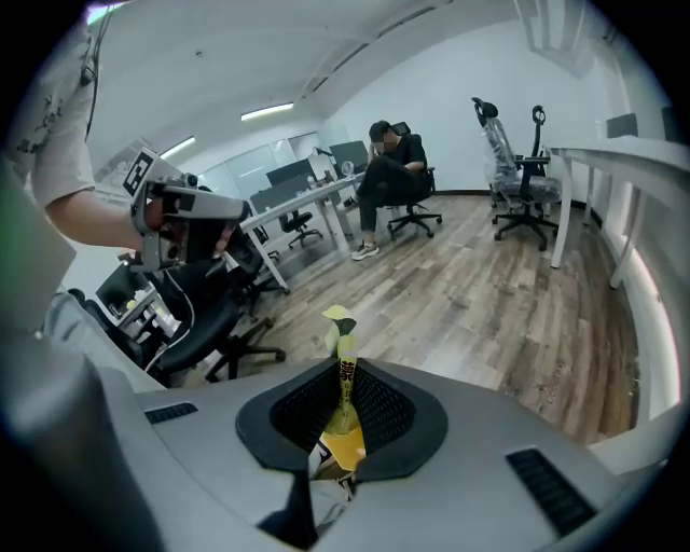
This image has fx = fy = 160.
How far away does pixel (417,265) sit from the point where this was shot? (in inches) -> Roughly 46.9 in from the viewpoint.
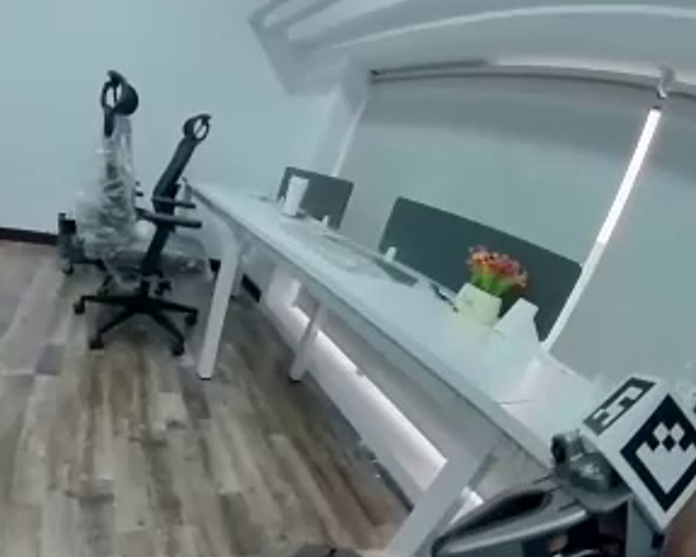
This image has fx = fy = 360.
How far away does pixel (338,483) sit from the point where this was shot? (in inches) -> Roughly 47.0 in from the viewpoint.
